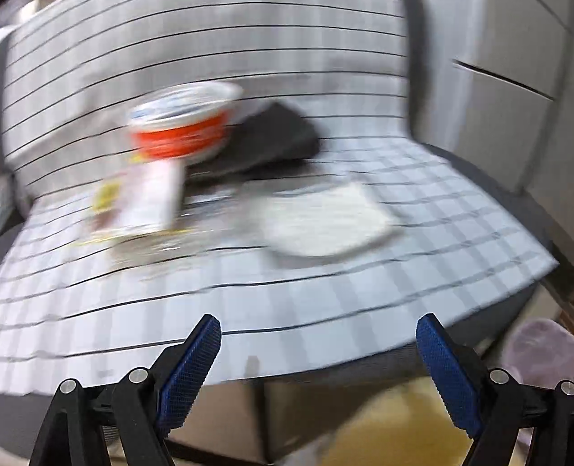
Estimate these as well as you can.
- pixel (x=330, y=325) depth (from camera): 0.176 m.
- distance pixel (x=398, y=110) to pixel (x=351, y=90): 0.097 m.
- line length pixel (x=509, y=186) to pixel (x=207, y=73): 0.936 m.
- camera range to pixel (x=207, y=73): 0.342 m.
- lens-to-pixel (x=238, y=18) distance: 0.303 m.
- range to pixel (x=370, y=115): 0.433 m.
- pixel (x=398, y=110) distance from lens: 0.432 m.
